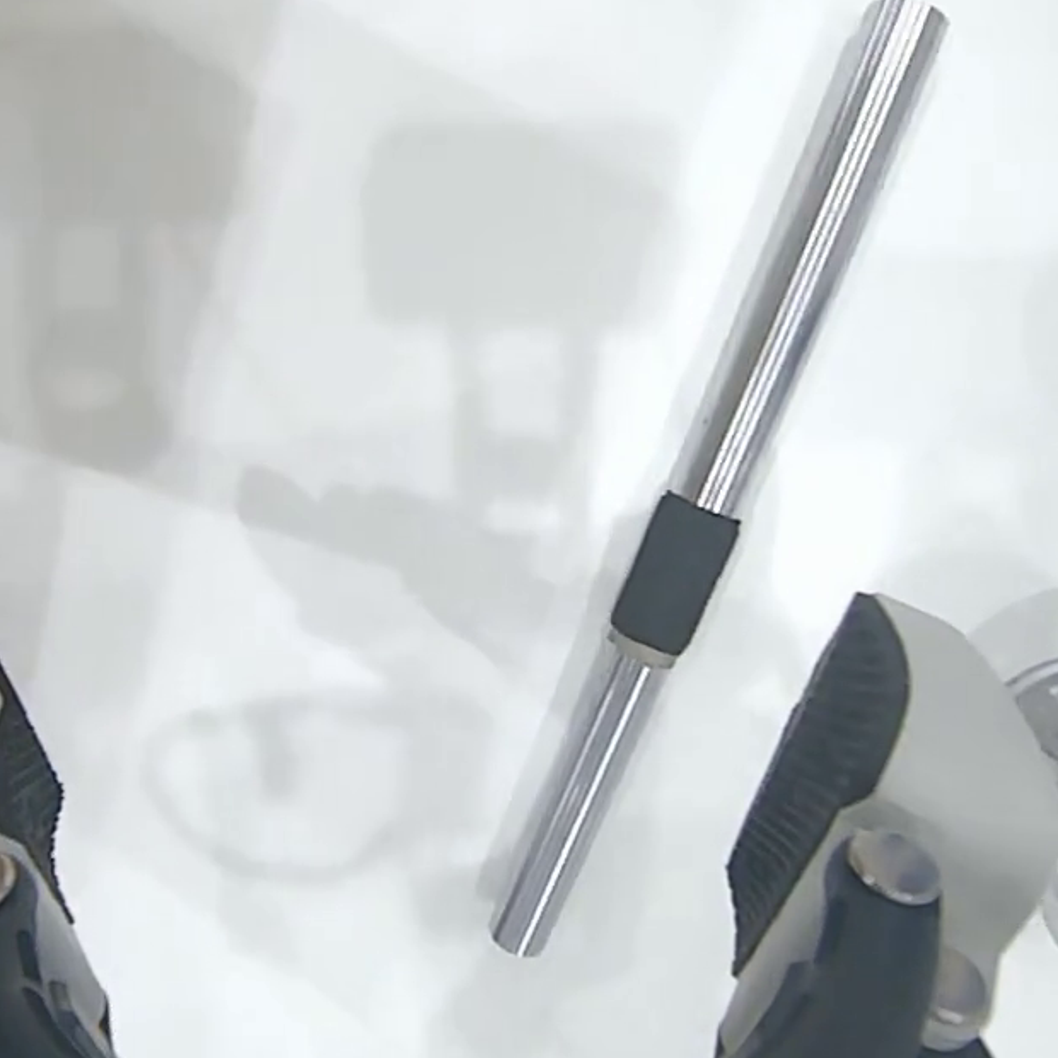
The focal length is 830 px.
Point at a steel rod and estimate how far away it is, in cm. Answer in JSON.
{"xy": [726, 429], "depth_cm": 17.5}
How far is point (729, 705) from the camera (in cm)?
19.8
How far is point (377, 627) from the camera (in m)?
0.213
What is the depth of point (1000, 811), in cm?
7.5
